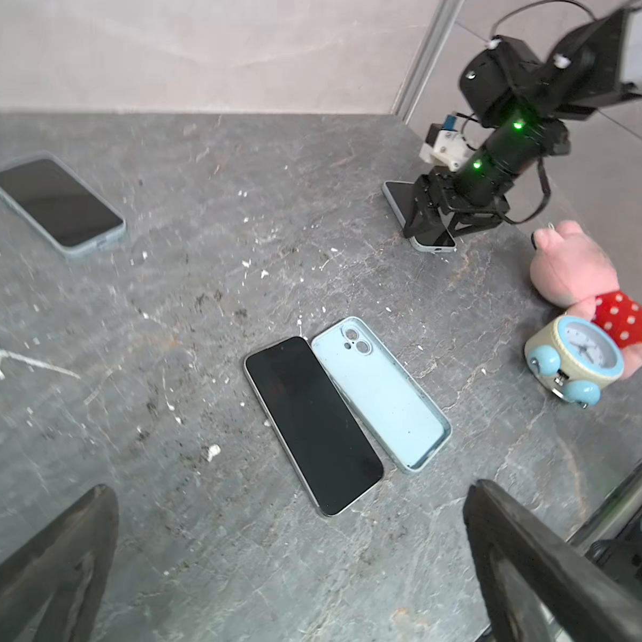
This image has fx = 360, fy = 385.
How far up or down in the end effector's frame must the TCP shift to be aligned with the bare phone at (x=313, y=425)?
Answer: Down: 14.4 centimetres.
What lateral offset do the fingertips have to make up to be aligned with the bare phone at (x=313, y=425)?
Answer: Right: 2.1 centimetres.
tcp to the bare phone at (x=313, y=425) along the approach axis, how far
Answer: 17.8 centimetres.
